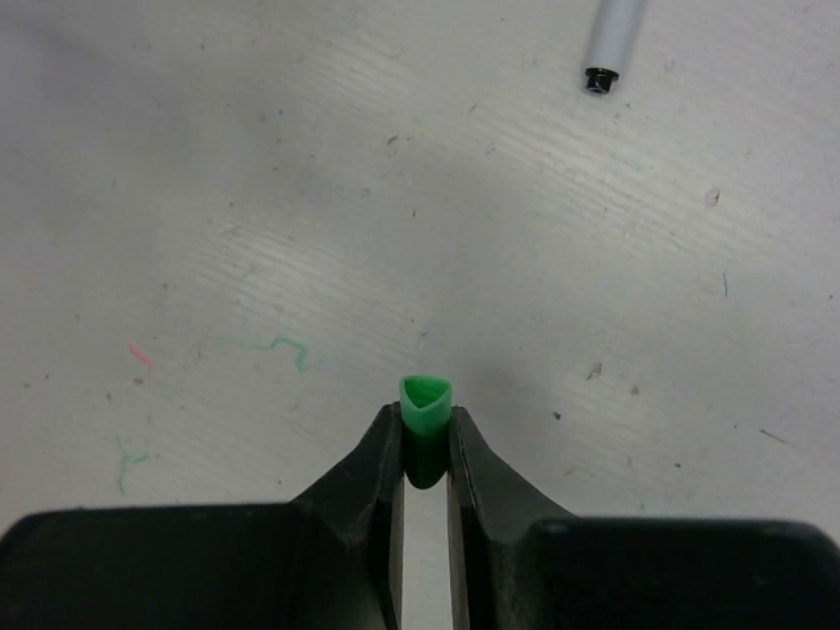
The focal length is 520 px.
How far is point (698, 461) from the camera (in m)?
0.177
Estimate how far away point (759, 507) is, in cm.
17.8
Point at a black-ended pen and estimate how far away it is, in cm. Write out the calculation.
Pixel: (610, 32)
Edges: (593, 39), (632, 50)
Size in the image = sqrt((632 - 593)^2 + (50 - 39)^2) = 41 px
True size ≈ 1.2 cm
Distance from the camera = focal length * true size / size in the image = 520 * 1.2 / 41 = 15.2 cm
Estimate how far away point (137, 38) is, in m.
0.169
